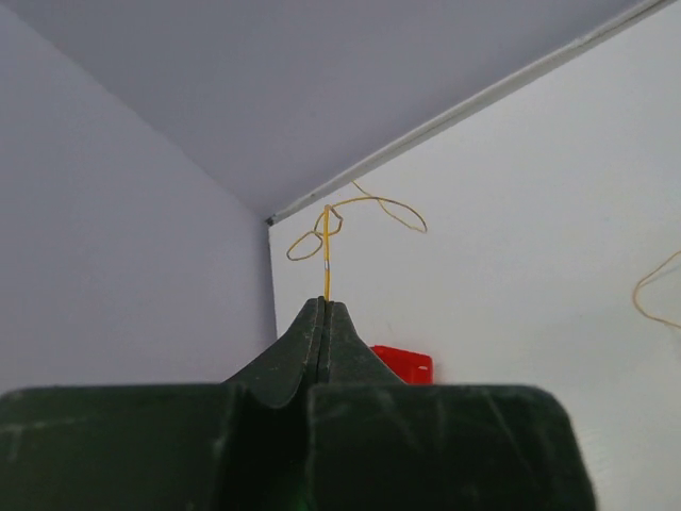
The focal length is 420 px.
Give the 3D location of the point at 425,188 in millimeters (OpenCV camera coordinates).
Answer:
(125, -111, 637)

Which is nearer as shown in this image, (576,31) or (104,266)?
(104,266)

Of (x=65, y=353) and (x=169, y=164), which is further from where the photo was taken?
(x=169, y=164)

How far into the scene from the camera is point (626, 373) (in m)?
0.40

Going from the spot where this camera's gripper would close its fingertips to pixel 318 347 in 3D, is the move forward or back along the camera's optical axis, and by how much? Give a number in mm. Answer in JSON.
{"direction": "back", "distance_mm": 51}

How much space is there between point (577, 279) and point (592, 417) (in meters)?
0.15

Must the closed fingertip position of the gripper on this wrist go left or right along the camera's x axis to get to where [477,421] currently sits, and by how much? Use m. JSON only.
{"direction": "right", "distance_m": 0.016}

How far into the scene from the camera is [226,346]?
0.56 meters

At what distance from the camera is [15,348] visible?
32.9 cm

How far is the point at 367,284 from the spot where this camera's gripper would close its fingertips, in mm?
456

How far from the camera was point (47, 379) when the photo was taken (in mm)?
340

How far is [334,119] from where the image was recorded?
691 mm

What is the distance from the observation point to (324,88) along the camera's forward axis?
64.3 centimetres

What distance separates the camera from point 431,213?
0.61 m

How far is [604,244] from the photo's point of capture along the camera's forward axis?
1.524ft

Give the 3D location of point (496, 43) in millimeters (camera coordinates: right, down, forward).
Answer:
(235, -336, 636)

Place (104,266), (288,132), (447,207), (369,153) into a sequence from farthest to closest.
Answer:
(369,153) > (288,132) > (447,207) > (104,266)

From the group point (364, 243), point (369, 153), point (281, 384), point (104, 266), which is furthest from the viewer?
point (369, 153)

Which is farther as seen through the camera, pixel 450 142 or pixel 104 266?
pixel 450 142

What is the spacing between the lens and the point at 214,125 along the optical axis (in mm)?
654

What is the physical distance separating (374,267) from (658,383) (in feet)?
1.16

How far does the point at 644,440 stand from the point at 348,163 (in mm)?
586

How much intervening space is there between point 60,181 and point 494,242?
1.661 feet

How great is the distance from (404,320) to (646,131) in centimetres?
37.6

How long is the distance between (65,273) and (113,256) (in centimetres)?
6.4

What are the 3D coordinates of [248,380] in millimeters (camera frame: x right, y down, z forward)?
(-18, 22, 78)

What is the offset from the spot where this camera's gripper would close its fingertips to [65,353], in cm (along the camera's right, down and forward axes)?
(-23.9, 6.5, 21.3)
